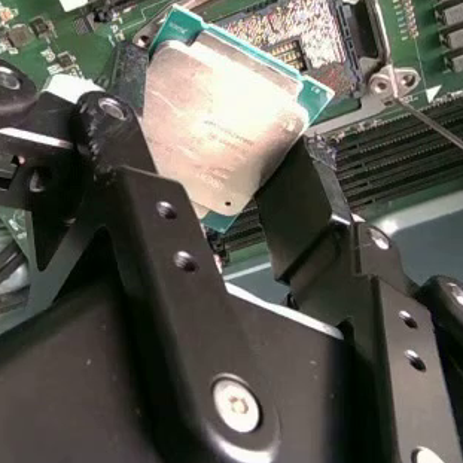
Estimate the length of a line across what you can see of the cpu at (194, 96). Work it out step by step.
Physical size ~ 4.1 cm
Endpoints: (147, 58), (278, 164)
Size in the image = sqrt((278 - 147)**2 + (164 - 58)**2) = 169 px
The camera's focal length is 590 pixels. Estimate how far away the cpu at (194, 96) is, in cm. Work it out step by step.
Depth = focal length * physical size / size in the image = 590 * 4.1 / 169 = 14.3 cm
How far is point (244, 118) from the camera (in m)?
0.141
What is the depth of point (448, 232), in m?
0.257
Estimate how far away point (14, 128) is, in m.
0.107
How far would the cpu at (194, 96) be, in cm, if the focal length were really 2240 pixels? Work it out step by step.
Depth = focal length * physical size / size in the image = 2240 * 4.1 / 169 = 54.3 cm
